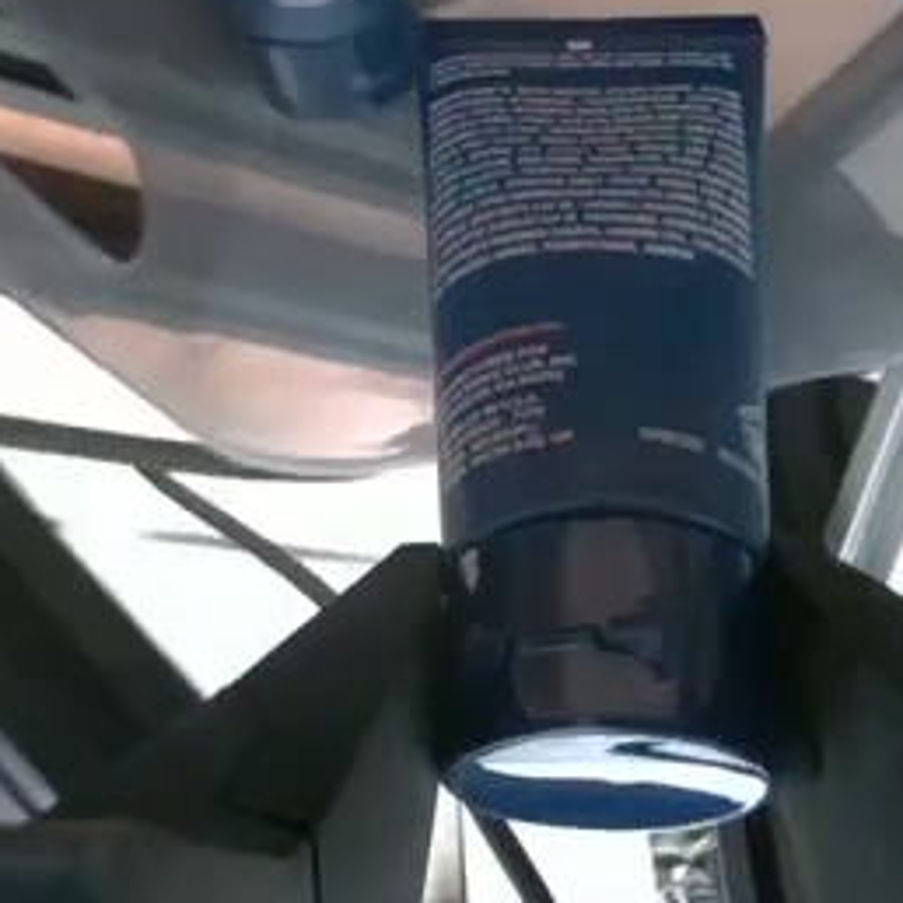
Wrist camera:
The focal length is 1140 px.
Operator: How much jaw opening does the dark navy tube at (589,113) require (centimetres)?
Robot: 2.9
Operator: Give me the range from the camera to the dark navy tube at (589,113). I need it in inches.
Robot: 4.3
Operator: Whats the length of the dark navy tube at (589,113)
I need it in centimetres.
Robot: 7.5
